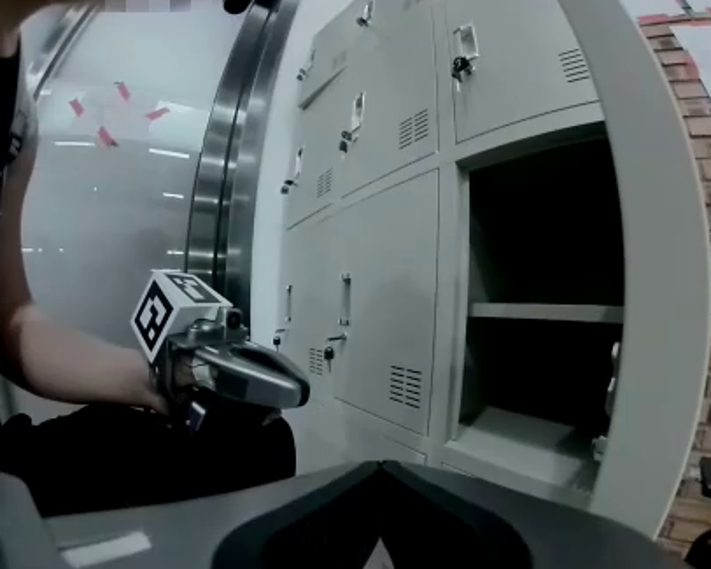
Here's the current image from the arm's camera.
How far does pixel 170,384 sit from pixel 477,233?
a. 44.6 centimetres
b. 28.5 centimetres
a.
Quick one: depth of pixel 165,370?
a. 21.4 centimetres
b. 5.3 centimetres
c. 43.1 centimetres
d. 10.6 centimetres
a.
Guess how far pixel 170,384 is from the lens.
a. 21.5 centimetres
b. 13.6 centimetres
a.
